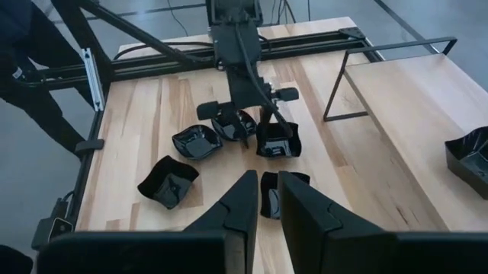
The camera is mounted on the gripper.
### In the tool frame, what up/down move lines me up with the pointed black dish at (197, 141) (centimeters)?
Shift 13.5 cm down.

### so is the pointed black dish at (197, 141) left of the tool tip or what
Yes.

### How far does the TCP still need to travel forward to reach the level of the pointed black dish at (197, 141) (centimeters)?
The pointed black dish at (197, 141): 38.3 cm.

